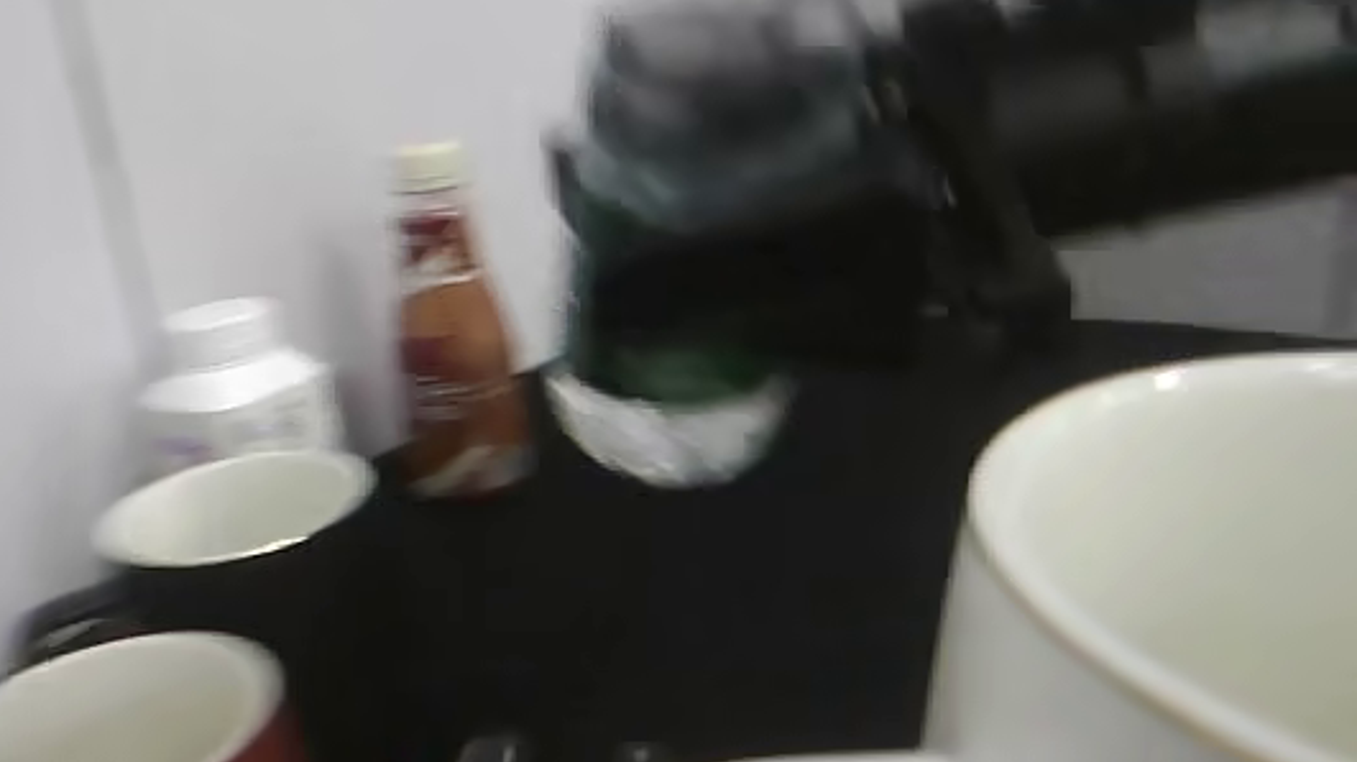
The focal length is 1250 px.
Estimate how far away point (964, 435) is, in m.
0.59
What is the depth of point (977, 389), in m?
0.64
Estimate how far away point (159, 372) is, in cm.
57.7
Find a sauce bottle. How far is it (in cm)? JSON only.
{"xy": [448, 318], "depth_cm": 58.0}
